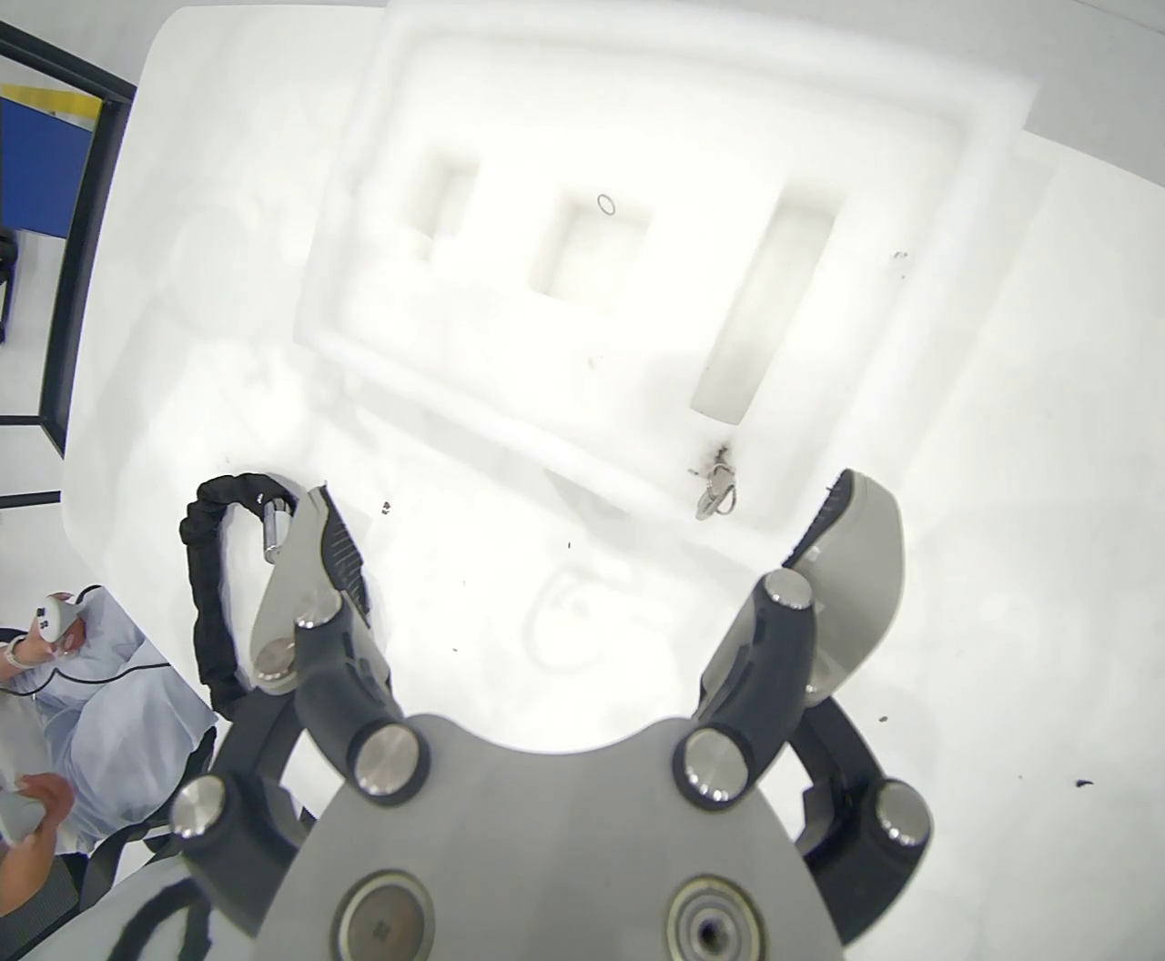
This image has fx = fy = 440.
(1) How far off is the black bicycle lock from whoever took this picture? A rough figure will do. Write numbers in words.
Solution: thirty-six centimetres
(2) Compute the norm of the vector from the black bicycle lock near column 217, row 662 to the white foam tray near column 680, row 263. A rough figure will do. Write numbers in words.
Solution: forty-six centimetres
